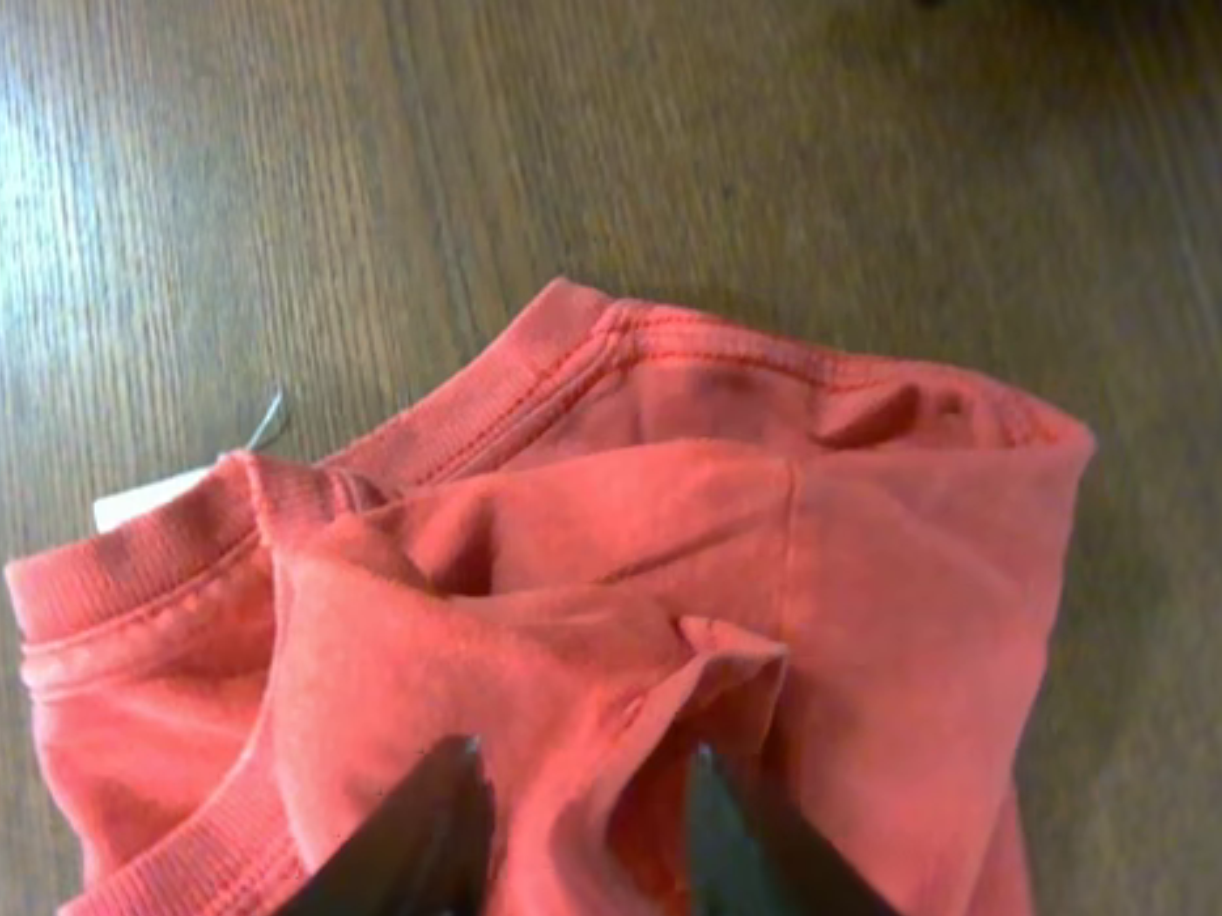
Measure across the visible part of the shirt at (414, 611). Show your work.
True span ≈ 17.0 cm
Opposite edges: (14, 611), (1055, 611)
Span in the image = 1055 - 14 = 1041 px
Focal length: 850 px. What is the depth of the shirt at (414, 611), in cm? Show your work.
Distance = focal length · true span / span in the image = 850 · 17.0 / 1041 = 13.9 cm
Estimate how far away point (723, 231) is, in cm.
18.9
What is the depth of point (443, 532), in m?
0.140
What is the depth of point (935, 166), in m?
0.194
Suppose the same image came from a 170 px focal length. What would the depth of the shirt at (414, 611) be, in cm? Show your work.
Distance = focal length · true span / span in the image = 170 · 17.0 / 1041 = 2.8 cm
